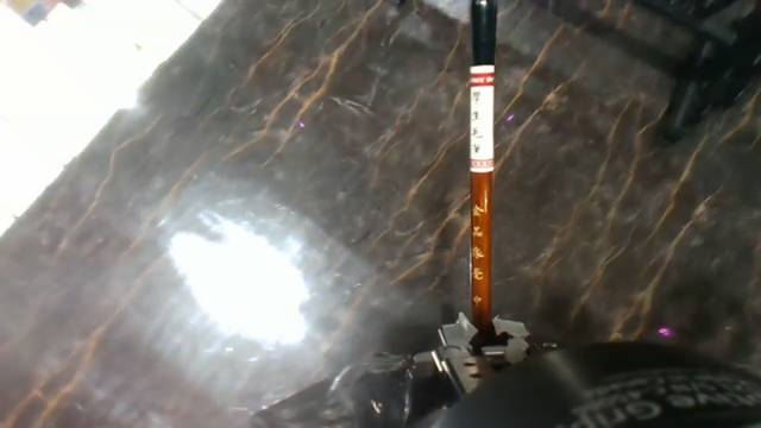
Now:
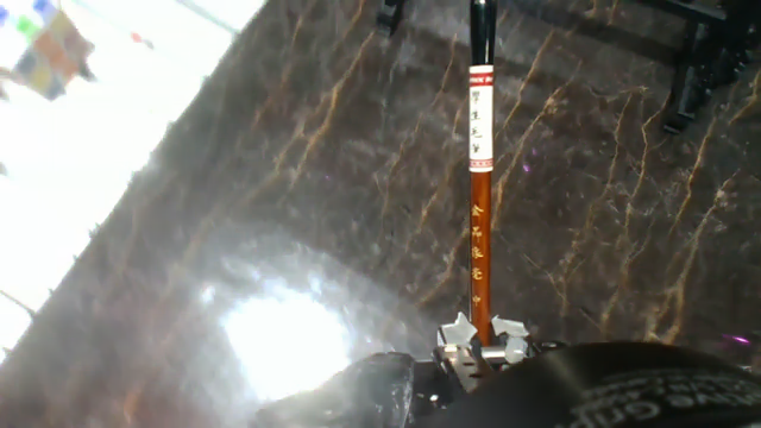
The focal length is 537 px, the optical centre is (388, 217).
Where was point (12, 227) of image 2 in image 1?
out of view
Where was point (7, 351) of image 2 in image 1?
out of view
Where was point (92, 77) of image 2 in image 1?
out of view
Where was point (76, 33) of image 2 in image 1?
out of view
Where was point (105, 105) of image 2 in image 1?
out of view
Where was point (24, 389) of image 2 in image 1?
out of view
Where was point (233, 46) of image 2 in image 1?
out of view
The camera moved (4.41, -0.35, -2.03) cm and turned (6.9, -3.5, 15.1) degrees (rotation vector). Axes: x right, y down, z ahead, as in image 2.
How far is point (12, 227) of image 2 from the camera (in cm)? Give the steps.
Same point in image 1: out of view, so can't triangulate
Depth by eye: about 41.4 cm
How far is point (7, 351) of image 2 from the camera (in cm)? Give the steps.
Same point in image 1: out of view, so can't triangulate
Depth by eye: about 38.7 cm
